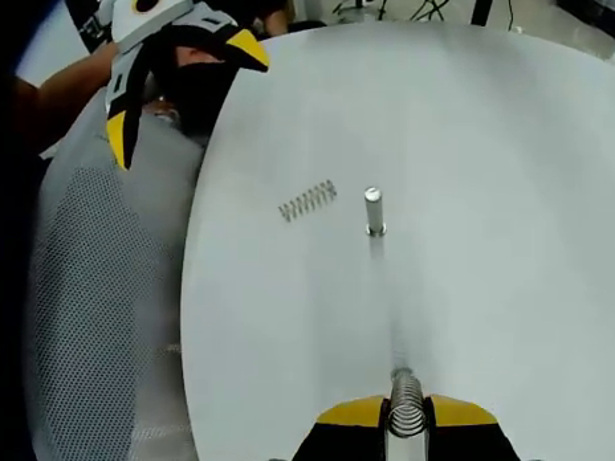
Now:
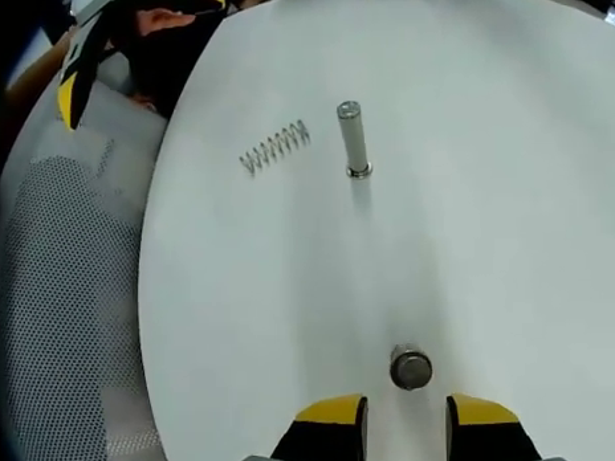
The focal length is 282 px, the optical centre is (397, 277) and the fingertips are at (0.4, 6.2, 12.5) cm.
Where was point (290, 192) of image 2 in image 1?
[320, 243]
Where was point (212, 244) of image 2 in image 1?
[252, 279]
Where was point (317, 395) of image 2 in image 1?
[336, 399]
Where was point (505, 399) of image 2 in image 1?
[483, 401]
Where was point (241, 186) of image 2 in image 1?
[276, 232]
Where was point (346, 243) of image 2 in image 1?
[364, 288]
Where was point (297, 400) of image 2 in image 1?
[315, 405]
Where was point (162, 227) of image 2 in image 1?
[203, 257]
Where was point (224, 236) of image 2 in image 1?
[263, 274]
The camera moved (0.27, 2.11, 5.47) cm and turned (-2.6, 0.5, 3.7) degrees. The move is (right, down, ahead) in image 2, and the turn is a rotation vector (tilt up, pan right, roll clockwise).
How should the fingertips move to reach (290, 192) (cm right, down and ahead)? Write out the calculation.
In image 1: (320, 243)
Lens distortion: too large to triangulate
Depth by eye ≈ 16.9 cm
Right of the camera ≈ -7.0 cm
Down from the camera ≈ -5.5 cm
From the fingertips = (right, down, depth) - fingertips = (-7.0, -5.5, 16.9) - (0.4, 6.2, 12.5) = (-7.4, -11.7, 4.4) cm
Between the fingers? no
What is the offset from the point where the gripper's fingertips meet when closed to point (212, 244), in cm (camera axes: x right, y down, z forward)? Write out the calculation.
In image 1: (252, 279)
Lens distortion: too large to triangulate
Depth by eye ≈ 16.1 cm
Right of the camera ≈ -12.5 cm
Down from the camera ≈ -2.2 cm
From the fingertips = (right, down, depth) - fingertips = (-12.5, -2.2, 16.1) - (0.4, 6.2, 12.5) = (-12.9, -8.4, 3.6) cm
Between the fingers? no
